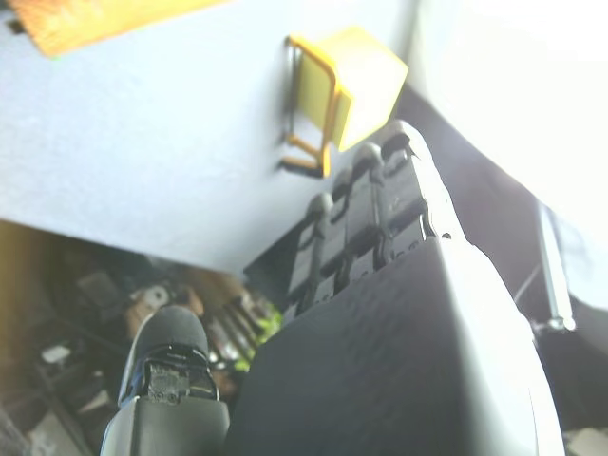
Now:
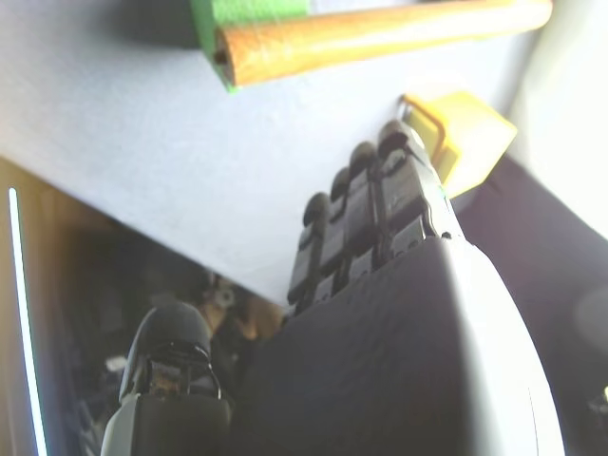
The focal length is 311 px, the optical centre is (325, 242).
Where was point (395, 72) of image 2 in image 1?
[272, 12]
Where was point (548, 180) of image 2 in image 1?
[450, 113]
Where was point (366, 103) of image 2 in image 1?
[246, 49]
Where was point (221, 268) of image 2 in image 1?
[131, 245]
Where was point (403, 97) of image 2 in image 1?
[288, 39]
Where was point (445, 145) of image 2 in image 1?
[337, 90]
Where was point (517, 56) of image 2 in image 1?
out of view
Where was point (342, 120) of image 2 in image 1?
[223, 71]
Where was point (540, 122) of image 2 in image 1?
[437, 54]
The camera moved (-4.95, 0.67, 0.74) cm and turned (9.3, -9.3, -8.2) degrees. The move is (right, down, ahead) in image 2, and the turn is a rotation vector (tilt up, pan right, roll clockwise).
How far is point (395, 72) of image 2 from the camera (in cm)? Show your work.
Same point in image 1: (272, 12)
Lens distortion: small
Without the rotation = (272, 12) rotated by (-9.3, 9.3, 8.2) degrees = (352, 82)
Disparity in x = 352 - 395 = -43 px
Pixels from centre = 352 - 325 = 27 px
Depth = (focal length · move right - pixels from centre · move ahead) / disparity = (311 · (-4.95) - 27 · 0.74) / (-43) = (-1539.45 - 19.98) / (-43) = -1559.43 / (-43) = 36.3 cm
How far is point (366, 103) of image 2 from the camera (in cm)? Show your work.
Same point in image 1: (246, 49)
Lens distortion: small
Without the rotation = (246, 49) rotated by (-9.3, 9.3, 8.2) degrees = (324, 111)
Disparity in x = 324 - 366 = -42 px
Pixels from centre = 324 - 325 = -1 px
Depth = (focal length · move right - pixels from centre · move ahead) / disparity = (311 · (-4.95) - (-1) · 0.74) / (-42) = (-1539.45 - (-0.74)) / (-42) = -1538.71 / (-42) = 36.6 cm
